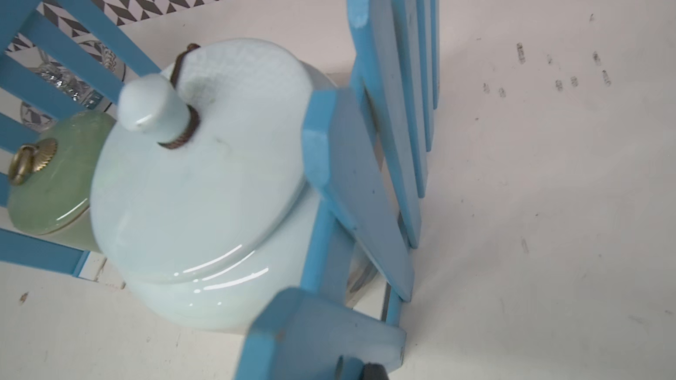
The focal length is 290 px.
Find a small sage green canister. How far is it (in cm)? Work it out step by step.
Pixel: (53, 164)
Edges: (50, 241), (65, 119)
Size in the image = sqrt((65 - 50)^2 + (241 - 119)^2) = 123 px
True size: about 7.7 cm
Distance from the camera = focal length * true size / size in the image = 290 * 7.7 / 123 = 18.2 cm
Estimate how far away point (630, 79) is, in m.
0.217
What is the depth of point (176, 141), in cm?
11.6
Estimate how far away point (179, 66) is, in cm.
13.3
